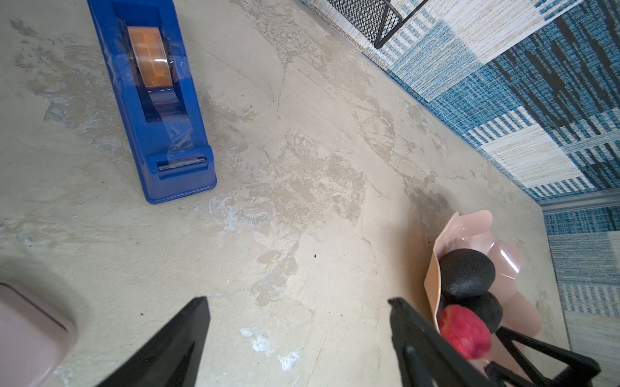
Give me the depth of the tape dispenser seen at [151, 100]. (in inches) Round it. Don't use digits. seven inches
So how far away from us is the spot at pixel [121, 47] in this picture, in inches? Round it. Don't use digits. six inches
Tell me if the spot at pixel [443, 66] is farther away than the spot at pixel [523, 166]. Yes or no? no
